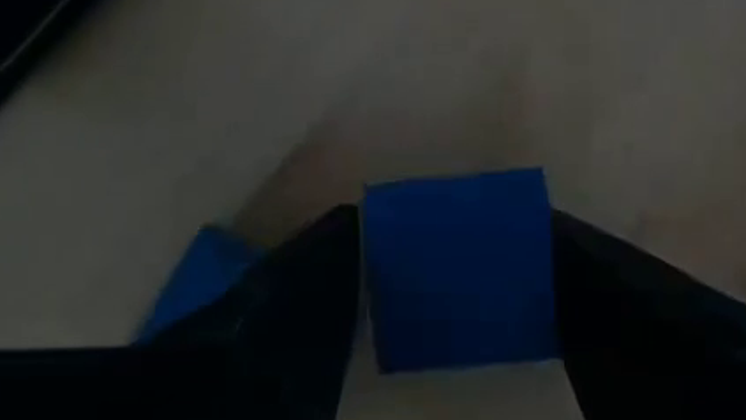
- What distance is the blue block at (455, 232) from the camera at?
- Around 3.8 in
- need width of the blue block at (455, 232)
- Around 1.2 in
